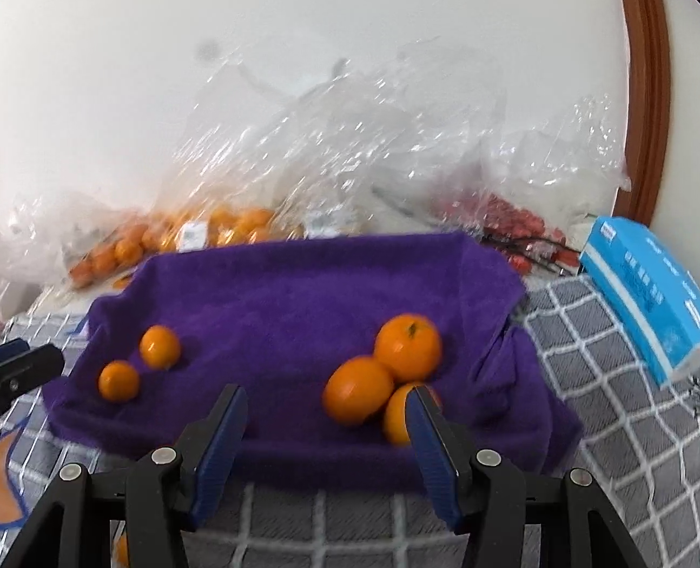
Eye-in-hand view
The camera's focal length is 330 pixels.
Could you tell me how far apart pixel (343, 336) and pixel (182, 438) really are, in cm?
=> 18.0
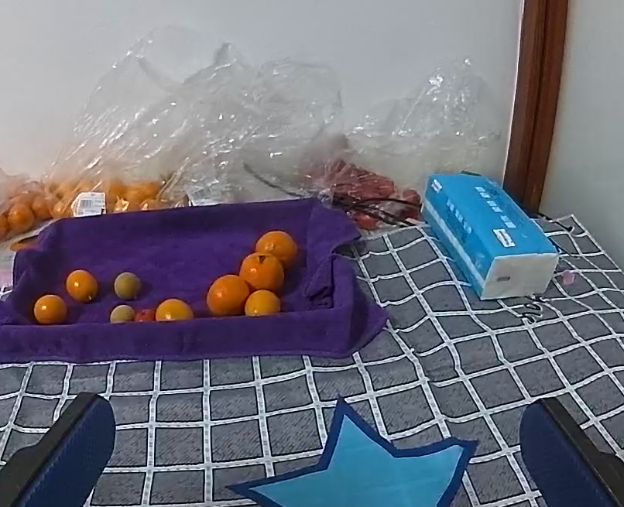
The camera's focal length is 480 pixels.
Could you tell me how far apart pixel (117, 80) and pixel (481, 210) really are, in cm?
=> 45.4
